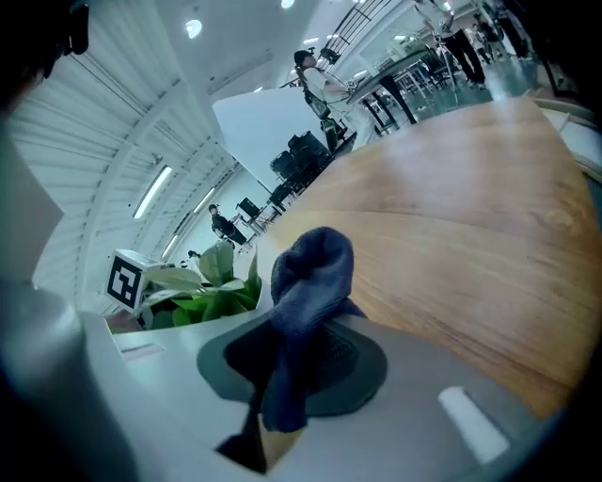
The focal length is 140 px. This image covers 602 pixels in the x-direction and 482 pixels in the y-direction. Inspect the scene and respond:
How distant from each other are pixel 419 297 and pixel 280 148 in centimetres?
390.4

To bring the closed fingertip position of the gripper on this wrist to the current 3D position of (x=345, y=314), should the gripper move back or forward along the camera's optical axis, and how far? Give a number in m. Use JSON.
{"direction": "back", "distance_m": 0.028}

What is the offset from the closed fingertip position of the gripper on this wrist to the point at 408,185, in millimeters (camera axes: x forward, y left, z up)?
(111, -212, 148)

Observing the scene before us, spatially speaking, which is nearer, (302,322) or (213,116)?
(302,322)

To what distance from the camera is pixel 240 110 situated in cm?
277.3

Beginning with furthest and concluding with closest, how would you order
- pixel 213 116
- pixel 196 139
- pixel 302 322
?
pixel 196 139, pixel 213 116, pixel 302 322

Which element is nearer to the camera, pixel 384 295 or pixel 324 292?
pixel 324 292

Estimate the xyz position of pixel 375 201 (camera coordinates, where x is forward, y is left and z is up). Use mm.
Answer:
(266, -159, 71)

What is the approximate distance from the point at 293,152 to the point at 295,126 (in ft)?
4.003

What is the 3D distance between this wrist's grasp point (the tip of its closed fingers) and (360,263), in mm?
135

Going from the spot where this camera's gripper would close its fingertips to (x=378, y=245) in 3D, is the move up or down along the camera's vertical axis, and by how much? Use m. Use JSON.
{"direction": "up", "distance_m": 0.041}

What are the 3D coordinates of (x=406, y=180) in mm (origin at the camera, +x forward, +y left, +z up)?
(229, -214, 111)

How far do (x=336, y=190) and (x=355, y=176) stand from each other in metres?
0.080

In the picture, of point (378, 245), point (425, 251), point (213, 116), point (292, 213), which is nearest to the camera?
point (425, 251)

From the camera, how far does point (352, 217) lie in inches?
11.49

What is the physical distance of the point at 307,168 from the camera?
261.4 centimetres

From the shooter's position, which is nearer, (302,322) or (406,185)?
(302,322)

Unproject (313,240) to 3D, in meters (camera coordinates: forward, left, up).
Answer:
(0.086, -0.009, -0.002)

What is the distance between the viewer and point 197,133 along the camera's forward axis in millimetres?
2181

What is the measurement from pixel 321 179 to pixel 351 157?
0.664 feet

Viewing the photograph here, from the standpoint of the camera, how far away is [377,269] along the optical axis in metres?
0.169

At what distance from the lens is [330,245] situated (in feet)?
0.273

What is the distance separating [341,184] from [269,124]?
12.673 feet

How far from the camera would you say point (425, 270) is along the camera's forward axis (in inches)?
4.69

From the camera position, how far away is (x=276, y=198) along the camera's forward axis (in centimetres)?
174.2

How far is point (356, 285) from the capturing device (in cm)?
17.7

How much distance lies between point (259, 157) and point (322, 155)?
150.0cm
